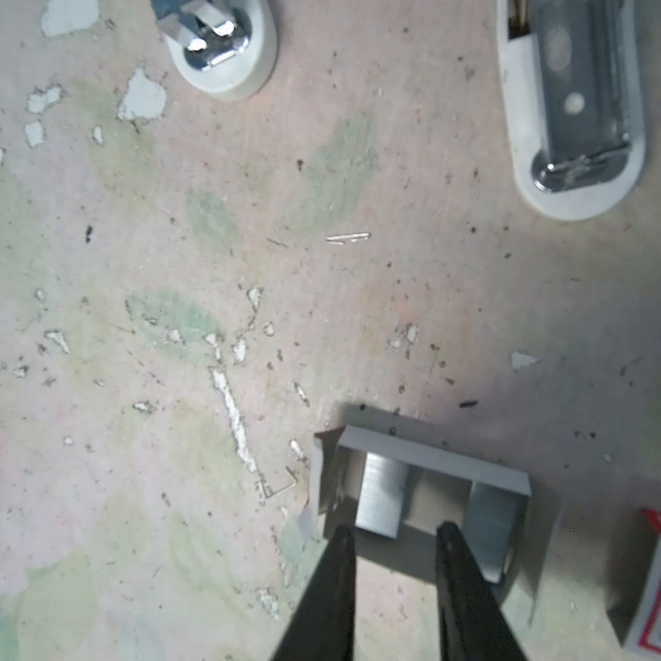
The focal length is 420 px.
Please state how far the staples located at (381, 492) has to travel left/right, up/down and forward/back, in directions relative to the camera, to get to the shallow white tray located at (428, 452). (in cm) Positive means left and up and forward.
(-1.3, 1.1, -0.2)
Is the staples located at (381, 492) narrower than 3cm or not? Reply YES or NO.
YES
